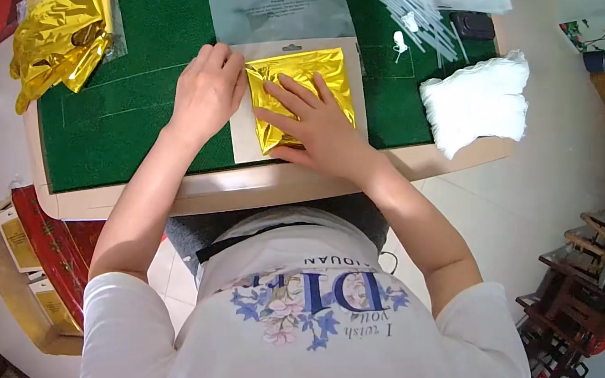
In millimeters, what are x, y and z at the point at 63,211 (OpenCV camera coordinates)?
(-397, 48, 342)

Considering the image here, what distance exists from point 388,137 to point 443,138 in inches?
3.44

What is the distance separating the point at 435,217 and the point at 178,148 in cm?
31.7

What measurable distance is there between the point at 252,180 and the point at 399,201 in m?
0.195

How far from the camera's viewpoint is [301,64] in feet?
1.154

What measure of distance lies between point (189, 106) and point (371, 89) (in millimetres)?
258

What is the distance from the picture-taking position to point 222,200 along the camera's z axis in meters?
0.450

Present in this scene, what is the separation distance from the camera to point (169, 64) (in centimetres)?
32.9

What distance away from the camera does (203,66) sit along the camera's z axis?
0.899ft

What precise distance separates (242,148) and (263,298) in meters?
0.203

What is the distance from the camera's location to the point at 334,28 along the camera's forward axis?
13.81 inches

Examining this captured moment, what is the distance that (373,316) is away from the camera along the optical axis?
24.0 centimetres

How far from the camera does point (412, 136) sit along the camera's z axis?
0.408 m

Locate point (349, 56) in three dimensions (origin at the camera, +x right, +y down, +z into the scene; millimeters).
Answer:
(71, -187, 363)

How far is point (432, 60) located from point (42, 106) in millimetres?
663

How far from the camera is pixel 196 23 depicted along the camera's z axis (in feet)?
1.060

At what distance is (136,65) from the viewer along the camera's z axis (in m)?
0.321

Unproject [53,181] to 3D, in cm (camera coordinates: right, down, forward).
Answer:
(-40.5, -0.3, 32.3)
